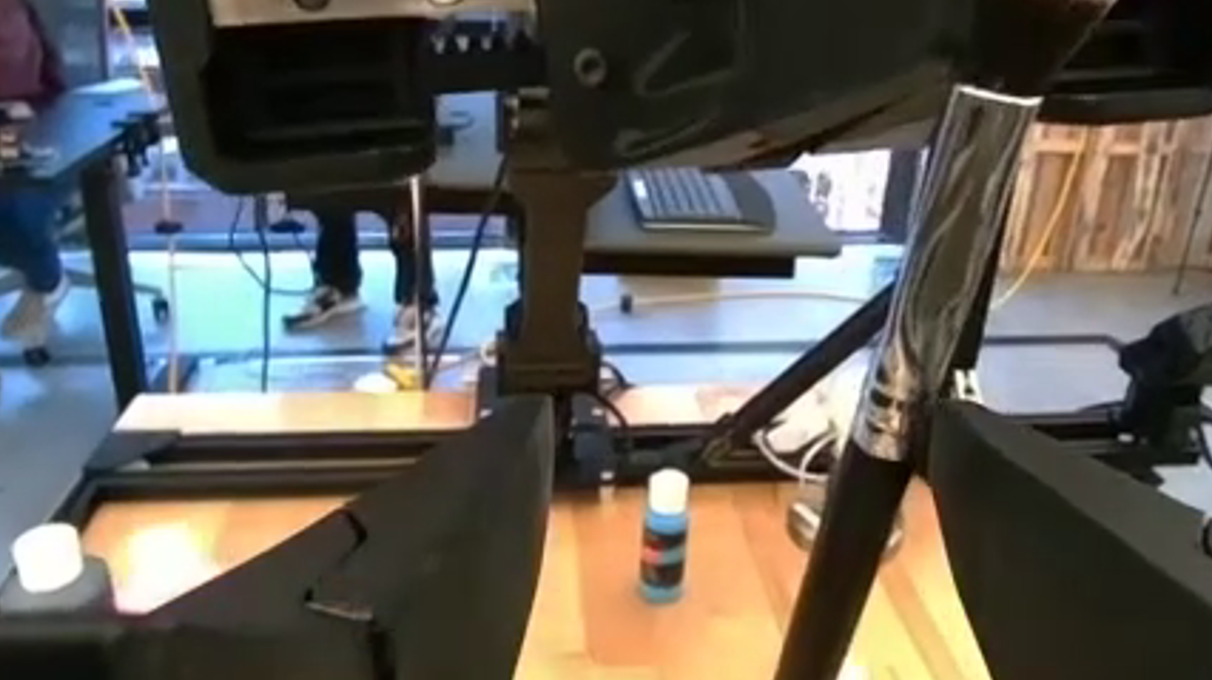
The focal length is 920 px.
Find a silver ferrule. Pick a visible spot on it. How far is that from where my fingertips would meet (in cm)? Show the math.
Where the fingertips would meet: pixel (739, 437), depth ~ 11.0 cm
Silver ferrule: pixel (977, 143), depth ~ 10.1 cm
Forward = object depth - fingertip depth = 10.1 - 11.0 = -0.9 cm
Right of the fingertips ~ 2.5 cm
Down from the fingertips ~ -3.4 cm
Total distance = sqrt(forward**2 + right**2 + down**2) = sqrt((-0.9)**2 + 2.5**2 + (-3.4)**2) = 4.3 cm
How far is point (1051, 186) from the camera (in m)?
3.84
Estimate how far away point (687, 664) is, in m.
0.63
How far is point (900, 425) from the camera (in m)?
0.11
